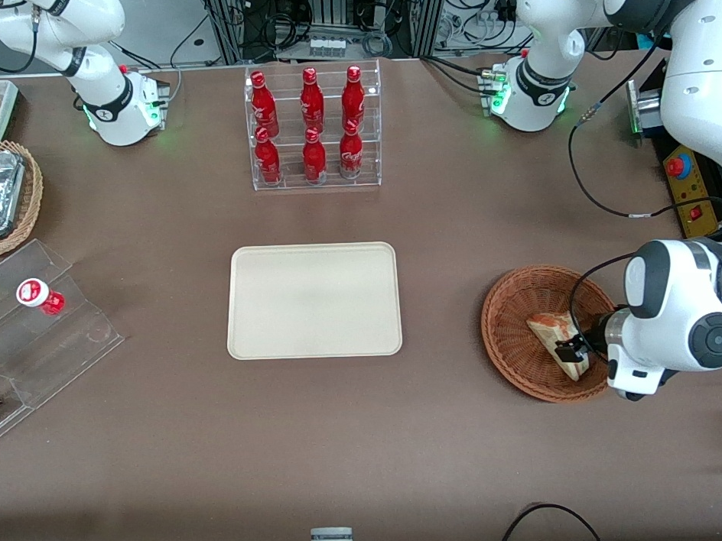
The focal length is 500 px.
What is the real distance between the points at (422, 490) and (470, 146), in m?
0.80
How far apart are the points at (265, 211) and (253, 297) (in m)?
0.22
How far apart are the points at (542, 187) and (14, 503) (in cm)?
131.5
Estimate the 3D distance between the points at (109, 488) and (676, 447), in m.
1.10
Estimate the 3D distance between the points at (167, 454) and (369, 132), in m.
0.87
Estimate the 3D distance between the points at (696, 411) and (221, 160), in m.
1.17
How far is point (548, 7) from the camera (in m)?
0.94
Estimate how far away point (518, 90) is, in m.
1.20
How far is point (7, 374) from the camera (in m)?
1.08
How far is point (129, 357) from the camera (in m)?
1.09
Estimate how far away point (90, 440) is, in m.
1.02
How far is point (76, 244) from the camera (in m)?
1.20
